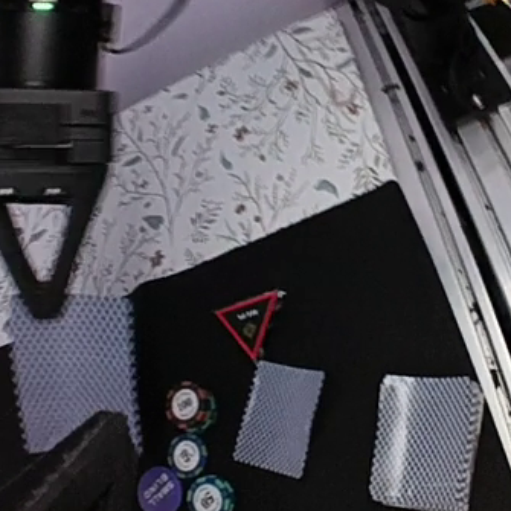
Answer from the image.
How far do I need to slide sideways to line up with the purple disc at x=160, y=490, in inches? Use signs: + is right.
-5.6
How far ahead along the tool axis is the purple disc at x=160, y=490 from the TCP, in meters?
0.158
